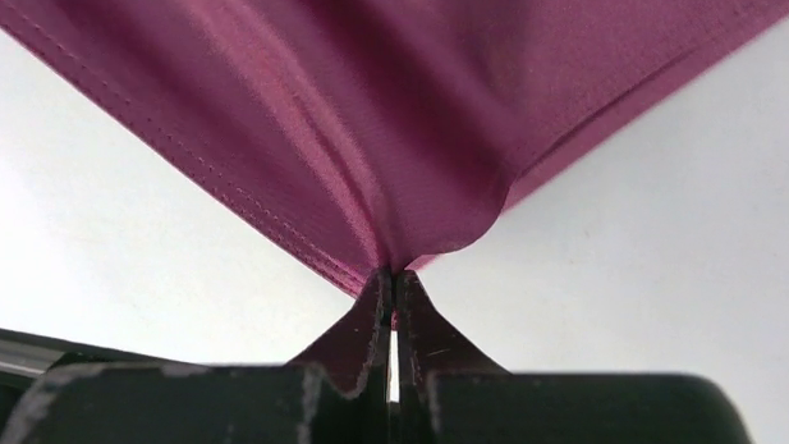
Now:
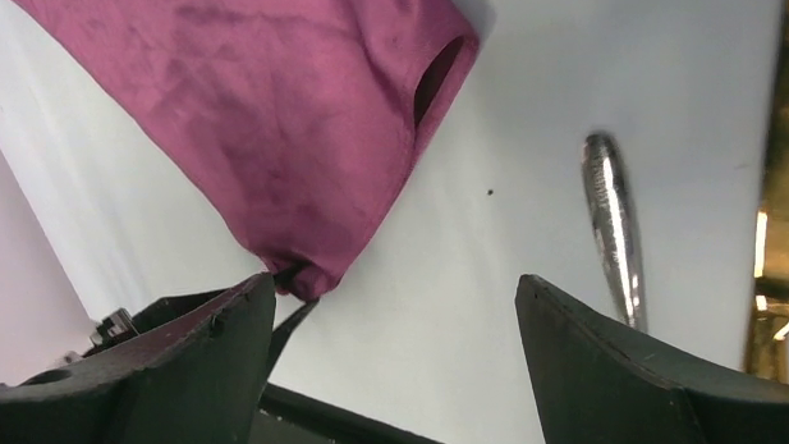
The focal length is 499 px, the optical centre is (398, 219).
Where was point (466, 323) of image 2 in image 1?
[666, 266]
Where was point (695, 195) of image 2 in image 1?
out of view
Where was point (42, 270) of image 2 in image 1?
out of view
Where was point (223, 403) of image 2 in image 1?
on the gripper
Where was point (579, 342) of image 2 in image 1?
on the gripper
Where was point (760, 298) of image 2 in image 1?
out of view
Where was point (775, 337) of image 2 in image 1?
out of view
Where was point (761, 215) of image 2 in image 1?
out of view
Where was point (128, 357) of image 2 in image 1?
on the gripper
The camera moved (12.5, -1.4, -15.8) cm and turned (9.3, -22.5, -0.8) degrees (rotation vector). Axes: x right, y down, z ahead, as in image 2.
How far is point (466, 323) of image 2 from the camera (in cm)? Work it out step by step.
In image 1: (666, 266)
Lens distortion: small
Without the rotation = (666, 266) rotated by (-9.3, 22.5, 0.8) degrees = (1027, 395)
Parallax in x = 1027 − 466 = 561 px
Pixels from centre = 1027 − 398 = 629 px
Depth = (focal length × move right − pixels from centre × move ahead) ÷ parallax = (499 × 12.5 − 629 × (-15.8)) ÷ 561 = (6237.5 − (-9938.2)) ÷ 561 = 16175.7 ÷ 561 = 28.8 cm
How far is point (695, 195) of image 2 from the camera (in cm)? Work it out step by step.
In image 1: out of view, so can't triangulate
Depth by eye ≈ 18.7 cm
